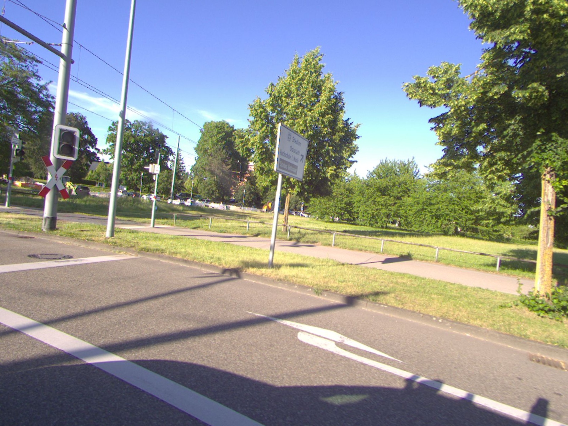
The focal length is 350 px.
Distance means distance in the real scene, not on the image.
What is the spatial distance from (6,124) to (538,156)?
119 feet

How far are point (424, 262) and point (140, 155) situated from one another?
72.8 metres

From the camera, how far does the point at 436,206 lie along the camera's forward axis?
3751cm

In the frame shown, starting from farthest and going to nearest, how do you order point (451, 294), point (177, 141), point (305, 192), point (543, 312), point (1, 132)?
point (177, 141), point (1, 132), point (305, 192), point (451, 294), point (543, 312)

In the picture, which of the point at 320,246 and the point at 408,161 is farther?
the point at 408,161

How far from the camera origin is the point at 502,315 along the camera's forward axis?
254 inches

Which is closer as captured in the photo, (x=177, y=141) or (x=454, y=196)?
(x=454, y=196)

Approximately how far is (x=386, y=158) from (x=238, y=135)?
30.9 metres

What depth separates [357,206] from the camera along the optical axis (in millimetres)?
50501

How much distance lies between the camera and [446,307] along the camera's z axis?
22.1 ft

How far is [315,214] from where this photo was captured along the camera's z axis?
5168 centimetres

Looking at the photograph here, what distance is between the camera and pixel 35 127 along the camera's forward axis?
35.3 m

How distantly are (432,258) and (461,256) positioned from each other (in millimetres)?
2517

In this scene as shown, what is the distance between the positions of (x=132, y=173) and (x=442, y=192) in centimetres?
6304

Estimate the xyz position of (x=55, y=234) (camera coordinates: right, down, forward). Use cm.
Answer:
(-663, 60, 1064)

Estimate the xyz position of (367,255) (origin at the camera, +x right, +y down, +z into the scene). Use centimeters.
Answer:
(339, 167, 1398)

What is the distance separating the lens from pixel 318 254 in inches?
523

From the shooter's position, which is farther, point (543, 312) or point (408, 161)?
point (408, 161)

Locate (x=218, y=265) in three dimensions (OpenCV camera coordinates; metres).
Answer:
(-1.53, 1.20, 8.42)

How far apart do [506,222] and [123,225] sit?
16.6 metres

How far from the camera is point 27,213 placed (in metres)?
17.8

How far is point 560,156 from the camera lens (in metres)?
6.85

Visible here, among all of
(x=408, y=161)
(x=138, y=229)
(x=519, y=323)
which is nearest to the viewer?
(x=519, y=323)
